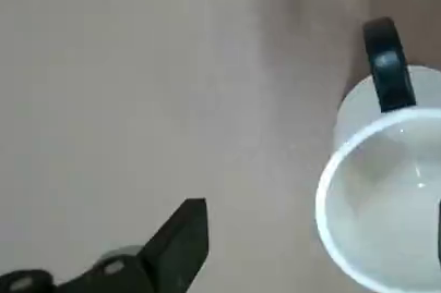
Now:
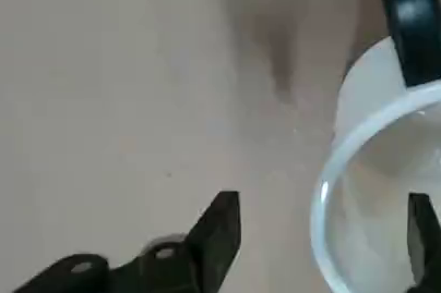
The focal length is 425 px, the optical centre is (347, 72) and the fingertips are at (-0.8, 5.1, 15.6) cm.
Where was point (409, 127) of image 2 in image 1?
[392, 142]
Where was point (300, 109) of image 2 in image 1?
[308, 124]
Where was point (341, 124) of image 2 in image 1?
[336, 137]
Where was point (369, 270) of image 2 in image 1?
[362, 250]
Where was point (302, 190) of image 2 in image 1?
[306, 186]
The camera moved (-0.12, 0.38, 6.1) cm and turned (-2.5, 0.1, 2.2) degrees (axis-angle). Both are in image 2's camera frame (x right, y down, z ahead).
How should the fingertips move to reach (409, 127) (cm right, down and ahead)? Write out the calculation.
Same point in image 1: (392, 142)
Lens distortion: small
Without the rotation = (392, 142) rotated by (2.5, -0.1, -2.2) degrees = (393, 121)
Disparity in x = 393 - 409 = -16 px
Pixels from centre = 393 - 347 = 46 px
Depth = (focal length * move right - pixels from centre * move ahead) / disparity = (425 * (-0.12) - 46 * 6.1) / (-16) = (-51 - 280.6) / (-16) = -331.6 / (-16) = 20.7 cm
Right of the camera = (x - centre x) * depth / focal length = (409 - 347) * 20.7 / 425 = 3.0 cm
Down from the camera = (y - centre y) * depth / focal length = (127 - 72) * 20.7 / 425 = 2.7 cm
Offset = (right, down, depth) - fingertips = (3.0, 2.7, 20.7) - (-0.8, 5.1, 15.6) = (3.8, -2.4, 5.1) cm
Between the fingers? no
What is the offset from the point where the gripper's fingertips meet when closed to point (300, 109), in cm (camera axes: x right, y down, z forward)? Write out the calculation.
Same point in image 1: (308, 124)
Lens distortion: small
Without the rotation = (308, 124) rotated by (2.5, -0.1, -2.2) degrees = (309, 107)
Disparity in x = 309 - 300 = 9 px, too small to triangulate
Estimated depth: about 20.7 cm
Right of the camera = (x - centre x) * depth / focal length = (300 - 347) * 20.7 / 425 = -2.3 cm
Down from the camera = (y - centre y) * depth / focal length = (109 - 72) * 20.7 / 425 = 1.8 cm
Offset = (right, down, depth) - fingertips = (-2.3, 1.8, 20.7) - (-0.8, 5.1, 15.6) = (-1.5, -3.3, 5.1) cm
Between the fingers? no
